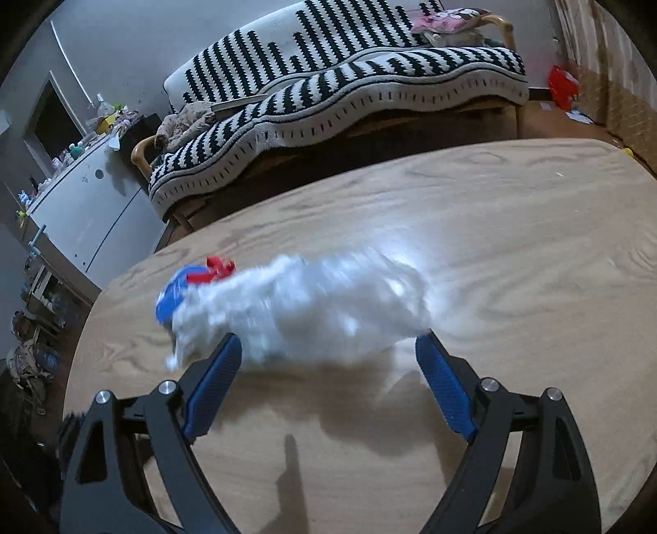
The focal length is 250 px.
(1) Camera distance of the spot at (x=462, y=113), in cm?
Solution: 66.5
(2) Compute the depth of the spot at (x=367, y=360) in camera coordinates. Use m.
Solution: 0.151
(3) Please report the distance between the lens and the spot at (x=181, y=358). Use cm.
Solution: 13.8
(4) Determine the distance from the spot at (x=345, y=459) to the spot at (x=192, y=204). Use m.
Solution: 1.054
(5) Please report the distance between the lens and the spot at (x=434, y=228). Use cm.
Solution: 19.4
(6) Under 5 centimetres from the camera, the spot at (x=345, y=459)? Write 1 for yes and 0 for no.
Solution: 0
